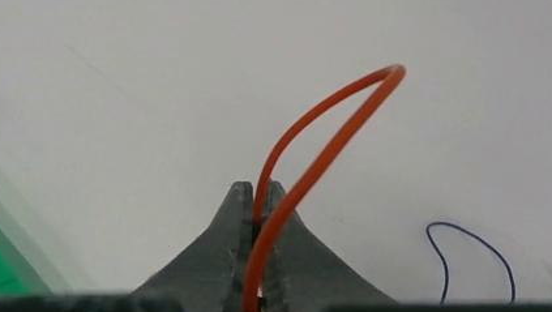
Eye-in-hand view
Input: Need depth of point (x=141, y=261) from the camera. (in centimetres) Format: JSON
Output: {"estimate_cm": 38.9}
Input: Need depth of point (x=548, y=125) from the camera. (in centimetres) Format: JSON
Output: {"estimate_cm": 38.0}
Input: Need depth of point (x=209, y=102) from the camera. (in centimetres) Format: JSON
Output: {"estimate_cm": 42.1}
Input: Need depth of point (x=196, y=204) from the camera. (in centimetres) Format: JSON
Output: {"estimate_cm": 39.7}
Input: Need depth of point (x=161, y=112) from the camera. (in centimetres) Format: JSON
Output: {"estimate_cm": 42.4}
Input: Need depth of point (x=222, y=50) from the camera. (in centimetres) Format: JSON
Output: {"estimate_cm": 43.4}
